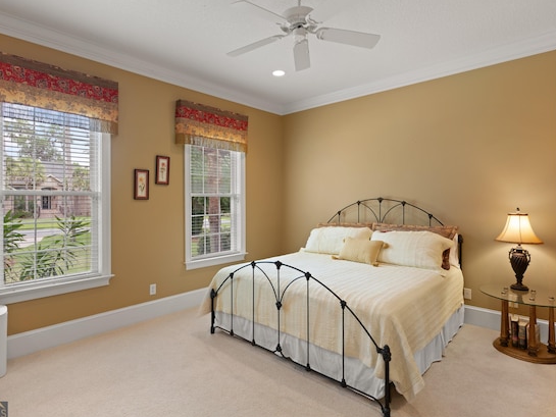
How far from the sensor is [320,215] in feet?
16.7

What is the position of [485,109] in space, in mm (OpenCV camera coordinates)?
(2248, -1076, 3640)

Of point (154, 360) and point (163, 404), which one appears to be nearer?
point (163, 404)

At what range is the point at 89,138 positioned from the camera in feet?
11.1

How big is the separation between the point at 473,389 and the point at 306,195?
3362 millimetres

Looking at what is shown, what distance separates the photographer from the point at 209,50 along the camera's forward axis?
3.44m

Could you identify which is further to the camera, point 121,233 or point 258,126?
point 258,126

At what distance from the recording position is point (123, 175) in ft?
11.8

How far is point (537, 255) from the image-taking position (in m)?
3.36

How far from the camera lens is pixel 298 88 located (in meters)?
4.65

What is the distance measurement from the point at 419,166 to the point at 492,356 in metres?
2.15

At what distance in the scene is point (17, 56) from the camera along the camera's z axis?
2812mm

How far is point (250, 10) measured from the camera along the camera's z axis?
2254 millimetres

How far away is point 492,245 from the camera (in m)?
3.62

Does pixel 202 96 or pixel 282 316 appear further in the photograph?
pixel 202 96

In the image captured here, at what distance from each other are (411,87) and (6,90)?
4.24 meters

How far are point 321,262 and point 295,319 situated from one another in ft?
3.44

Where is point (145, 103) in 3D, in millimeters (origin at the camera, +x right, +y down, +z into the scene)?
(-1535, -1215, 3763)

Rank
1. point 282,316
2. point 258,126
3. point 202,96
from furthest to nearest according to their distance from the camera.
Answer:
1. point 258,126
2. point 202,96
3. point 282,316

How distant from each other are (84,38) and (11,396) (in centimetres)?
312

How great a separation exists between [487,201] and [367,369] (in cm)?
243

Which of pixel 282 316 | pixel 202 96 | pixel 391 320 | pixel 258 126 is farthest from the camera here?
pixel 258 126

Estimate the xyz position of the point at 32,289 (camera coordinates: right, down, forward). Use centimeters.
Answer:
(-223, 73, 294)
